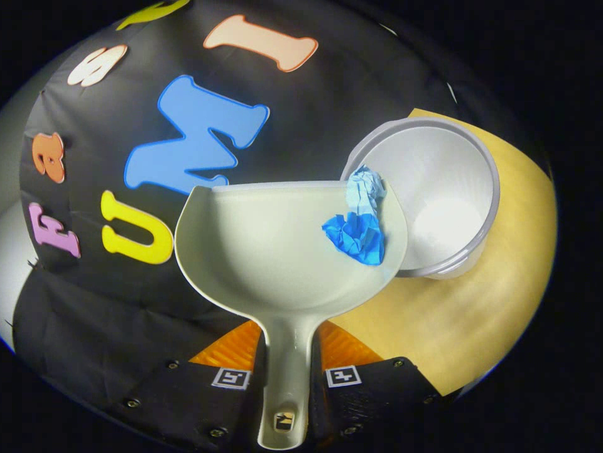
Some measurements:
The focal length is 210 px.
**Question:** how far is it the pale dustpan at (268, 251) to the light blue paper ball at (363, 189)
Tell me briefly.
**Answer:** 4.2 in

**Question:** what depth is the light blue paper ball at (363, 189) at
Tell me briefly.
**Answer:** Estimated at 7.0 in.

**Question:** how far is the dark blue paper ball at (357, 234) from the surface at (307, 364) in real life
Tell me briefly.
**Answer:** Around 4.6 in, point to point.

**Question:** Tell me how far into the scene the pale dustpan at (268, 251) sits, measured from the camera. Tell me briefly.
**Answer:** 6.7 in.

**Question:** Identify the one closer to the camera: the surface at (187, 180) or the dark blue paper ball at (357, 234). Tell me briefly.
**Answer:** The nearer one is the dark blue paper ball at (357, 234).

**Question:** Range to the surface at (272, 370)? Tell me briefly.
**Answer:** About 3.3 in from the camera.

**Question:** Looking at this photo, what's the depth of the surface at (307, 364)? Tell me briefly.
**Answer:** That's 3.4 in.

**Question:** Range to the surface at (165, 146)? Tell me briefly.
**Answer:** About 16.7 in.

